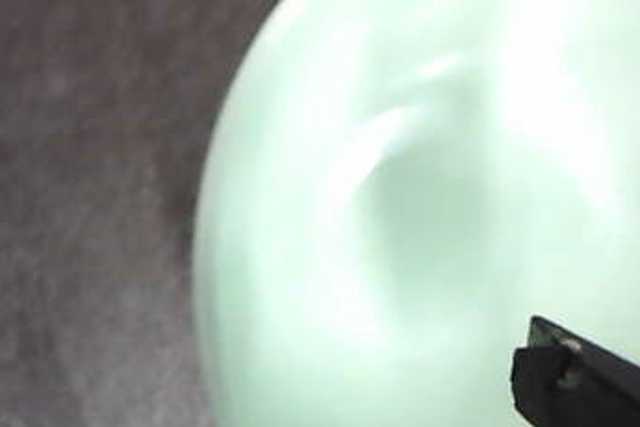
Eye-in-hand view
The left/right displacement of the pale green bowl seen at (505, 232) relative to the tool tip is 6.3 cm to the right.
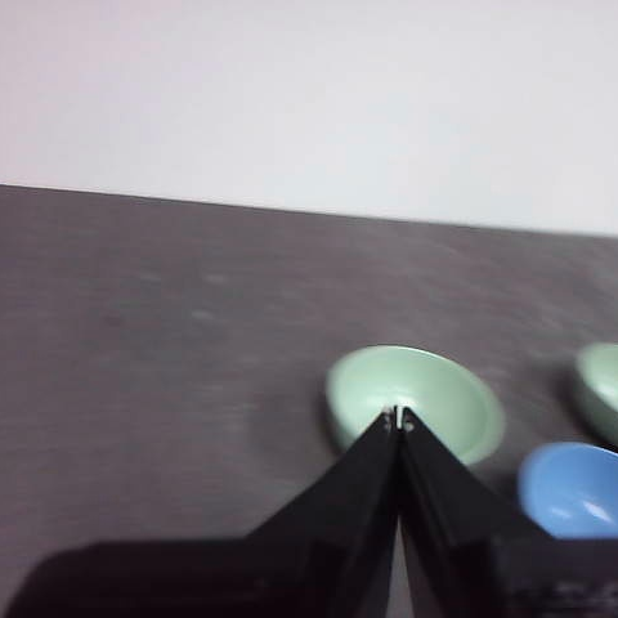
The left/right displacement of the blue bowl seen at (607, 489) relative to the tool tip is 17.1 cm to the right.
